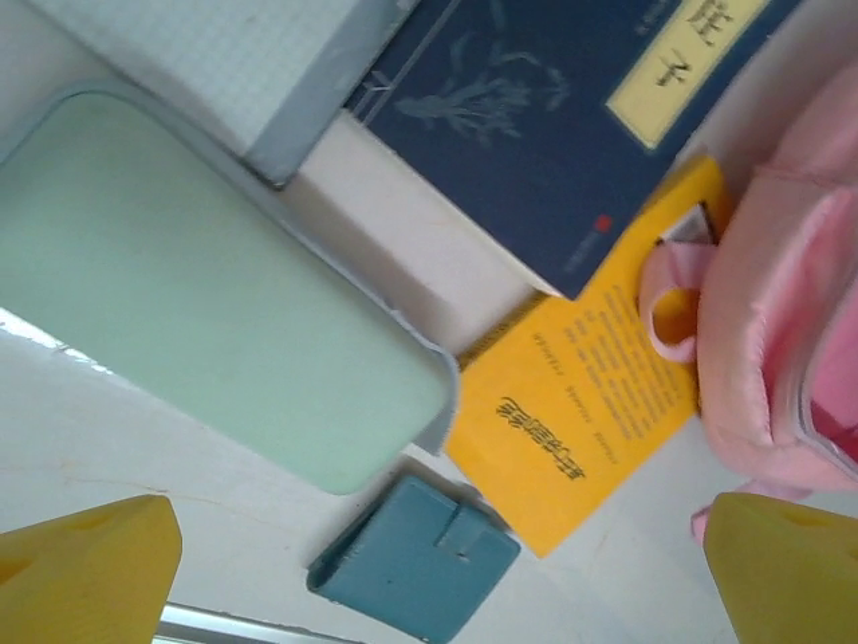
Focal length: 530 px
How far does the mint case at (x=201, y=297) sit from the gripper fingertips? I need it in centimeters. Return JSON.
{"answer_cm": 11.2}
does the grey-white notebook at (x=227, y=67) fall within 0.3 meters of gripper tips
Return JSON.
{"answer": true}
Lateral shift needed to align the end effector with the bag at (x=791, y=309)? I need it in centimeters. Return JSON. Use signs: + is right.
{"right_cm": 16.1}
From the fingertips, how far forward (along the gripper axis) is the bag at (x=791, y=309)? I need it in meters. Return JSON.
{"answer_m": 0.148}
